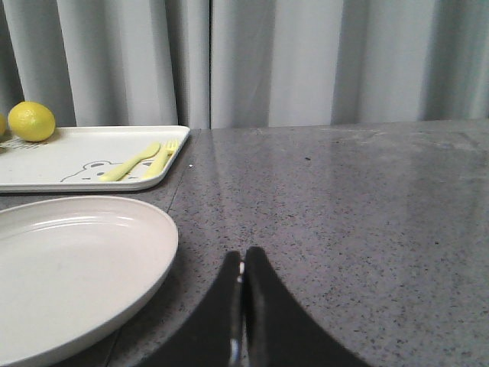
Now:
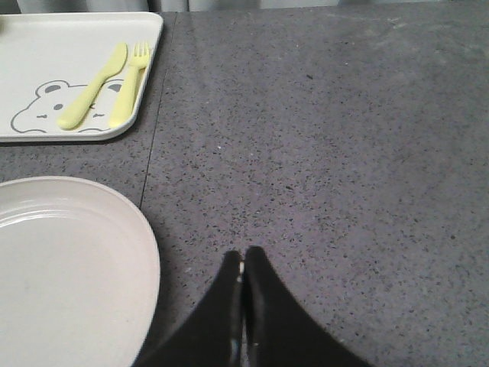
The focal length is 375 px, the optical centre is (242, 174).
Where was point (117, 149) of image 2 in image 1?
[145, 196]
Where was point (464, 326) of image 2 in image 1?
[452, 295]
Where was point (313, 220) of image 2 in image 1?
[312, 233]
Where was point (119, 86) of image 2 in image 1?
[151, 163]
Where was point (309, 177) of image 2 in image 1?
[308, 210]
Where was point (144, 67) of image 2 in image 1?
[172, 153]
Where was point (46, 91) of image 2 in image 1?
[91, 166]
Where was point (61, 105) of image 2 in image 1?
[103, 173]
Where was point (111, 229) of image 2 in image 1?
[137, 234]
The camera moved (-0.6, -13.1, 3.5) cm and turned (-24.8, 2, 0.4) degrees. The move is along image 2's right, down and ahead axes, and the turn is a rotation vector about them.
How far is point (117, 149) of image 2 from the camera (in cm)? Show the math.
Same point in image 1: (145, 196)
Lens distortion: small
Corrected for the turn = (145, 196) rotated by (24.8, -2, -0.4) degrees = (123, 27)
Shift in y = 27 - 149 = -122 px
Pixels from centre = 27 - 174 = -147 px
Depth = (focal length * move down - pixels from centre * move ahead) / shift = (375 * (-13.1) - (-147) * 3.5) / (-122) = (-4912.5 - (-514.5)) / (-122) = -4398 / (-122) = 36.0 cm
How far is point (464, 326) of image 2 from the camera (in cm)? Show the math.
Same point in image 1: (452, 295)
Lens distortion: small
Corrected for the turn = (452, 295) rotated by (24.8, -2, -0.4) degrees = (427, 127)
Shift in y = 127 - 326 = -199 px
Pixels from centre = 127 - 174 = -47 px
Depth = (focal length * move down - pixels from centre * move ahead) / shift = (375 * (-13.1) - (-47) * 3.5) / (-199) = (-4912.5 - (-164.5)) / (-199) = -4748 / (-199) = 23.9 cm
